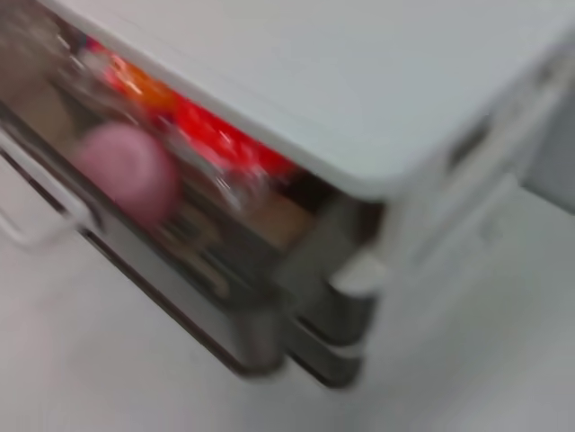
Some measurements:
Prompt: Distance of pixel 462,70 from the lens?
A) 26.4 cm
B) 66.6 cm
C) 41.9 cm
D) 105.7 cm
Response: A

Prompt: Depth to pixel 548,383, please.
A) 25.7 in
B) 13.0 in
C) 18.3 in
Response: C

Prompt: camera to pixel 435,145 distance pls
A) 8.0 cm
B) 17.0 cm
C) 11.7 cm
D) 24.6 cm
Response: D

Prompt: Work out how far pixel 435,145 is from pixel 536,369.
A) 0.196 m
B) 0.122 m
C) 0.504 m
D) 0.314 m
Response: D

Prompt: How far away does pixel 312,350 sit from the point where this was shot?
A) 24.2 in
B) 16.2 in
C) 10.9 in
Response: B

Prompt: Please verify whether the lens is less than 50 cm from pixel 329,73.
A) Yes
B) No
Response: A

